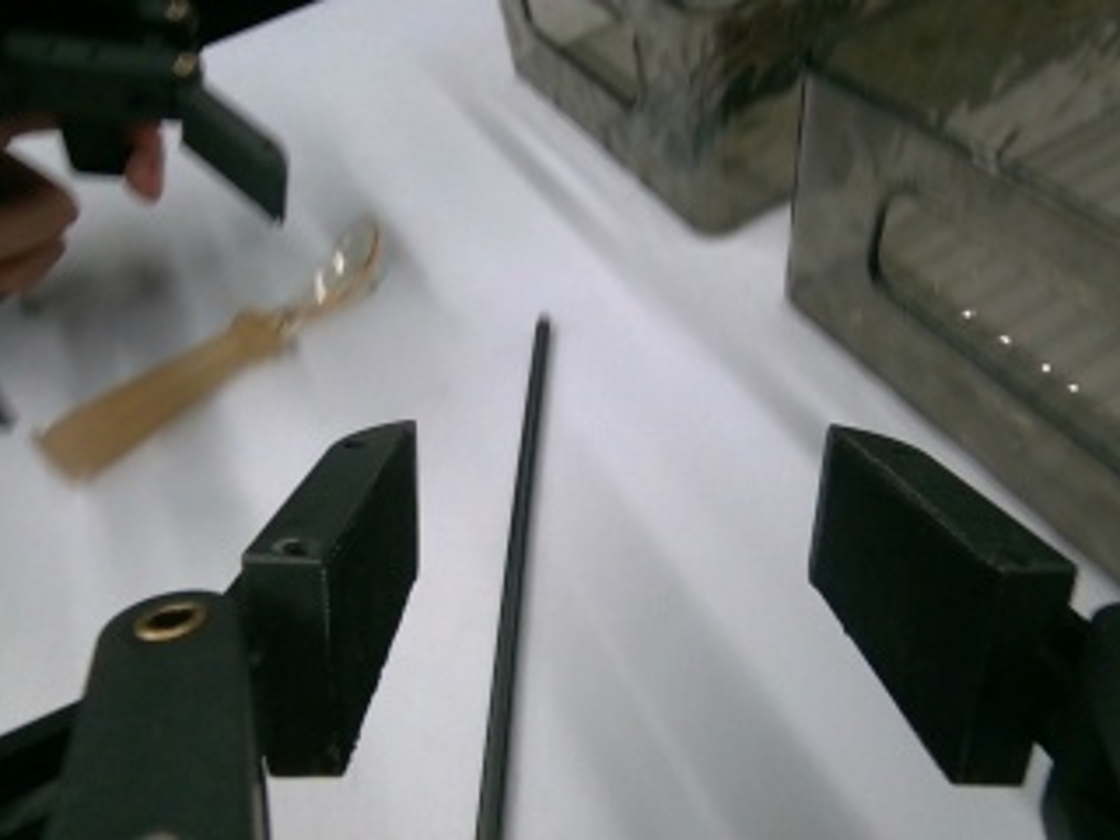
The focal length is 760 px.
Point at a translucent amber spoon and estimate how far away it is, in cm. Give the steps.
Pixel: (103, 428)
Opposite edges: (55, 462), (381, 244)
Apparent span = √((381 − 55)² + (462 − 244)²) = 392 px
Real span ≈ 12.3 cm
Depth = focal length × real span ÷ apparent span = 760 × 12.3 ÷ 392 = 23.8 cm
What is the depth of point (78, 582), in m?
0.219
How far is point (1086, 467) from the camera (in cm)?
15.4
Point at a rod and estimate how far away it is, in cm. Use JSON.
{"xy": [509, 628], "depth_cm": 18.4}
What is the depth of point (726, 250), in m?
0.249
